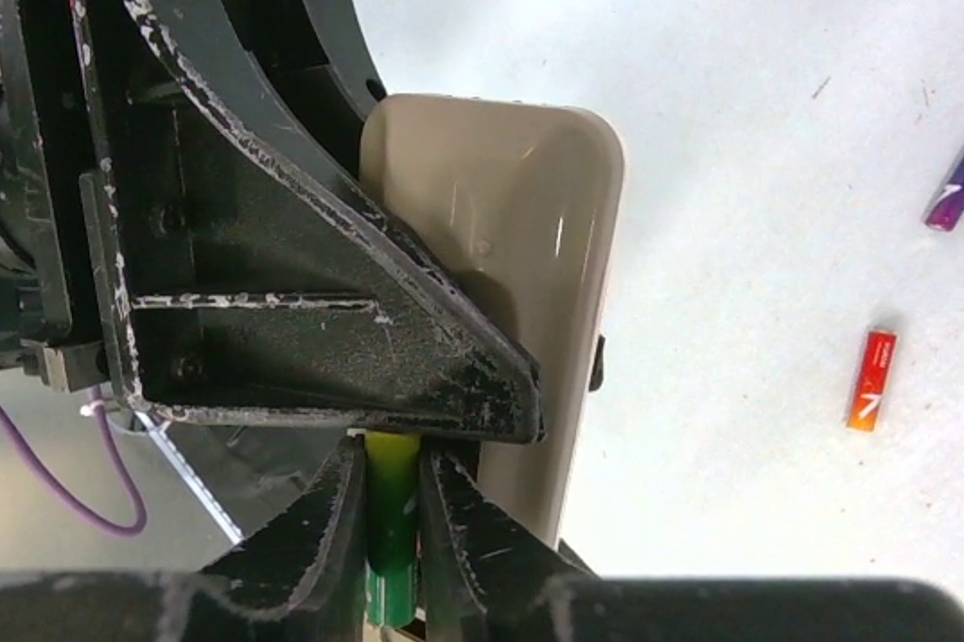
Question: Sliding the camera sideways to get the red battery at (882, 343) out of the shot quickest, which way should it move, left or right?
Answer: left

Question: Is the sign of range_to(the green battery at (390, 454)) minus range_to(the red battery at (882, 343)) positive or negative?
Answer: negative

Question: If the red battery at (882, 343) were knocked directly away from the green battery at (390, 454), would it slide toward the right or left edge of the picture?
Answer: right

